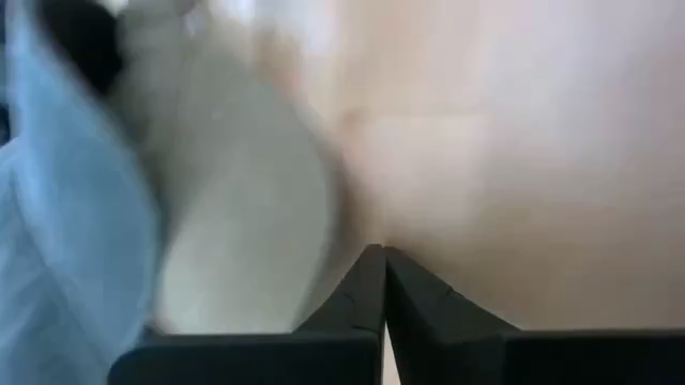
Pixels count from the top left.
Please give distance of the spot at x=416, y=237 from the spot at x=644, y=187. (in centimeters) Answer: ~5.6 cm
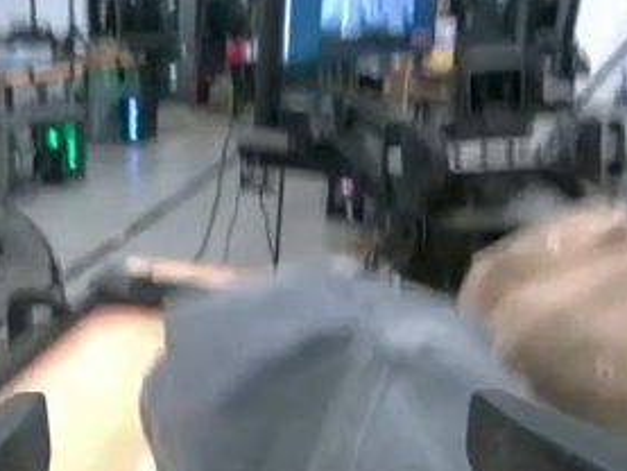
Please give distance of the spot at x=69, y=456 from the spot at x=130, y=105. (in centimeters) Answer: ~606.9 cm
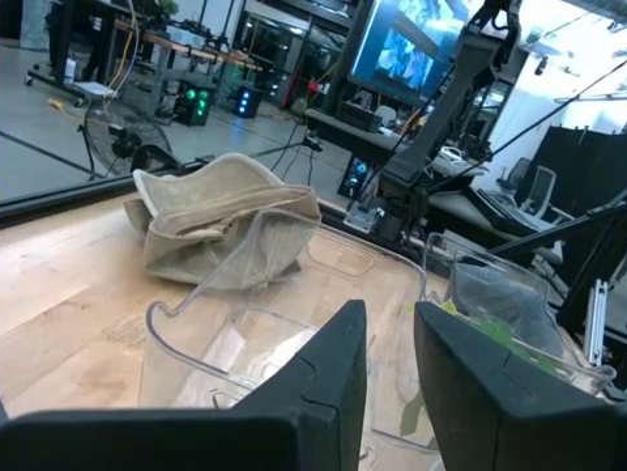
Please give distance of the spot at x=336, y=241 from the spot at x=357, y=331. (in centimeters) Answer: ~61.9 cm
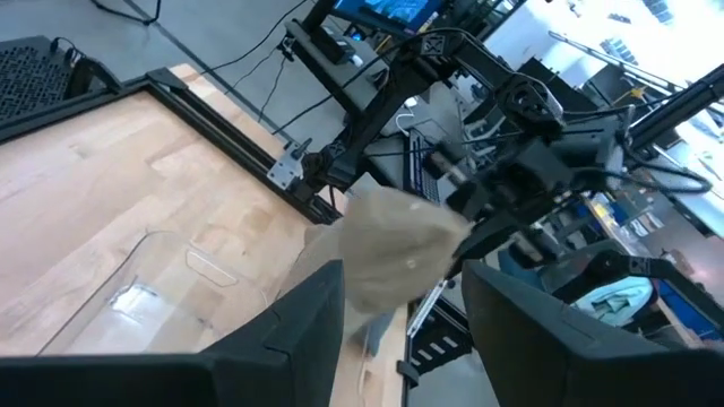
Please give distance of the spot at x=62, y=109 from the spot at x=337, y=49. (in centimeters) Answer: ~76.7 cm
